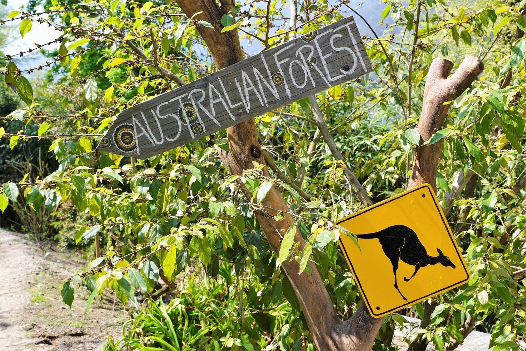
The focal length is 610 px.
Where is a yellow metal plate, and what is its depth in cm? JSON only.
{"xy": [402, 251], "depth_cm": 169.9}
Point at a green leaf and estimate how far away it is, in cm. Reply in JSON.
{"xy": [476, 157], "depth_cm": 170.3}
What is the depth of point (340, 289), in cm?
209.4
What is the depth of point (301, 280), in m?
1.88
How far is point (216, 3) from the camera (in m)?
1.76
